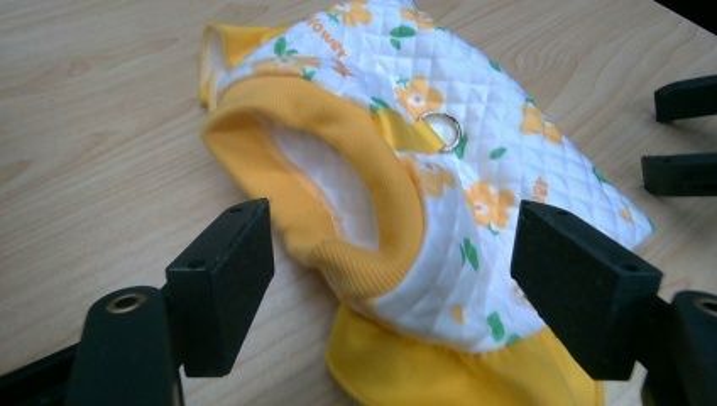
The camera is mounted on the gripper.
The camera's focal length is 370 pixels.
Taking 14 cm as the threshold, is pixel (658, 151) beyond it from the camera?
yes
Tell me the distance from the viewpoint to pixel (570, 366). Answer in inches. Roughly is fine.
5 in
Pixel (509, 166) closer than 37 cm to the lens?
yes
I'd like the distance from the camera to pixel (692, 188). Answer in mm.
179 mm
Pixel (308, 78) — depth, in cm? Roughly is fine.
16 cm
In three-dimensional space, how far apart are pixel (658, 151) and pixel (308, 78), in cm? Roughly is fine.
21 cm
